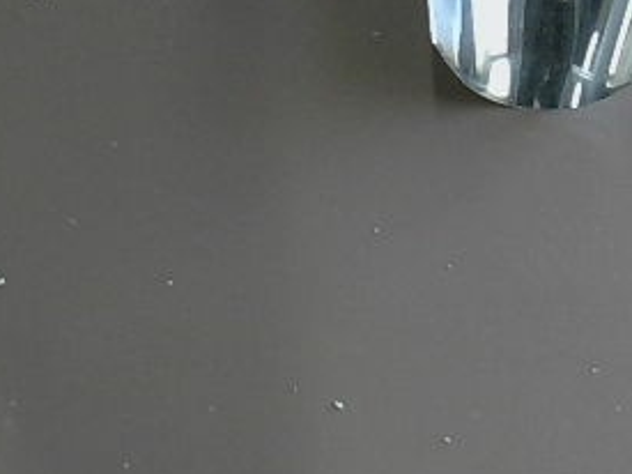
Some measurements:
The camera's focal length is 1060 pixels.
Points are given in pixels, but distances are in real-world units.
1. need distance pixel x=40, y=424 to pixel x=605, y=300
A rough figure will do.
7 in
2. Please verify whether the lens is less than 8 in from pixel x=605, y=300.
No
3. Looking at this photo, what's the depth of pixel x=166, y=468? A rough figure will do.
14 in
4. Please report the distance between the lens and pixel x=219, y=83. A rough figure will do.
14 in
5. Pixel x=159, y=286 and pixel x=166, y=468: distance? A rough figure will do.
2 in
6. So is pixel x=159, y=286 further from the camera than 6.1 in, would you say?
Yes
